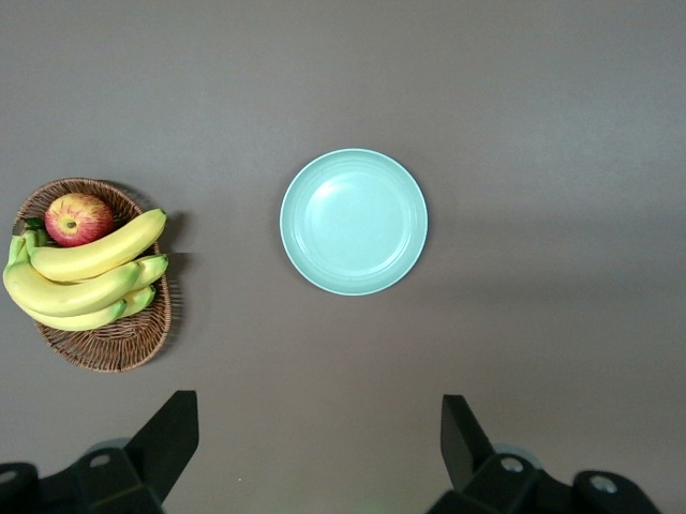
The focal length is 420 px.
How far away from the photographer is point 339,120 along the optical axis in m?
0.56

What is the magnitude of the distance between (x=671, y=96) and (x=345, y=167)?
1.451ft

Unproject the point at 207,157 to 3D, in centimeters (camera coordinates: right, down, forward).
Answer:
(-19.1, -14.3, 57.1)

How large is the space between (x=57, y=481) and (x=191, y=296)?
52.8 centimetres

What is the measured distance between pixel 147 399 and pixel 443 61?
0.66m

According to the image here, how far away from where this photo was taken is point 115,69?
55.0cm

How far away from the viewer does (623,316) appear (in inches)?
23.82

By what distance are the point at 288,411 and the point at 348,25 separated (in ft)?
1.83

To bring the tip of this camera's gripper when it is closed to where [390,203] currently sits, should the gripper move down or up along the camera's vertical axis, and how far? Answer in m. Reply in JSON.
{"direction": "up", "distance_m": 0.142}

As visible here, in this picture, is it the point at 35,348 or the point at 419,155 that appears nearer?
the point at 419,155

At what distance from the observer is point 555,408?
634 millimetres

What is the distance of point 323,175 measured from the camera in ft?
1.84

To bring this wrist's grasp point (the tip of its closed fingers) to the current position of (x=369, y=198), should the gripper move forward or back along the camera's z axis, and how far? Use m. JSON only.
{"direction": "forward", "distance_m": 0.408}

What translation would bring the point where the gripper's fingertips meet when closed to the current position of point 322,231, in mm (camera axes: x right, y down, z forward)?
(-24, -104, 417)

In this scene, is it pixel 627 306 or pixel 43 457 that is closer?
pixel 627 306

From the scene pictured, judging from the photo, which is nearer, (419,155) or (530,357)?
(419,155)

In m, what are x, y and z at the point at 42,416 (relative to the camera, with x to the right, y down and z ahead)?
(-0.479, 0.244, 0.649)

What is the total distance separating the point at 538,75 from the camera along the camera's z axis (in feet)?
1.79

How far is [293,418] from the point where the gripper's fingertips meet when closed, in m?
0.52

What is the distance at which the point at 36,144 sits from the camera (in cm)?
57.0

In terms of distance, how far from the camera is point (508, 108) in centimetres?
55.3

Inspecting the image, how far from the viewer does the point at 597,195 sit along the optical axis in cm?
57.2

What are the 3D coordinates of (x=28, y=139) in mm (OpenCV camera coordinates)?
(-439, -169, 569)

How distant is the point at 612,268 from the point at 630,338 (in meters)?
0.11

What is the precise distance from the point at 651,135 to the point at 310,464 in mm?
689
